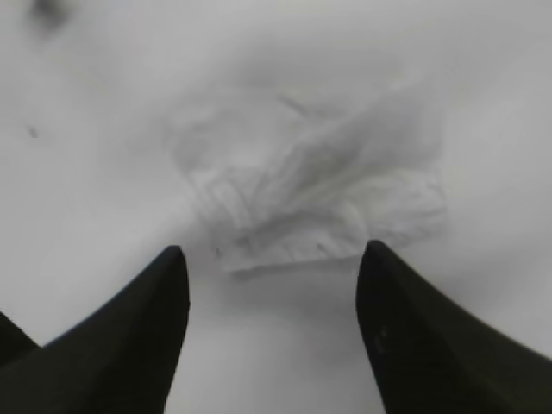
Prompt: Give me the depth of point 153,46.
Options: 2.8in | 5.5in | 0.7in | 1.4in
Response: 5.5in

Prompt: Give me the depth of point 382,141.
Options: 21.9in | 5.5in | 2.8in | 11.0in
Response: 5.5in

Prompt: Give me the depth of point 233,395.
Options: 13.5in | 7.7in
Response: 7.7in

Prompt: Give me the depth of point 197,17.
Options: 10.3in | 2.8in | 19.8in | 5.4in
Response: 5.4in

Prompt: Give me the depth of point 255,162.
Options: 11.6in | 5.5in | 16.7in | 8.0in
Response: 5.5in

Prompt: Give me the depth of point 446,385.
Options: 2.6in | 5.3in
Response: 2.6in

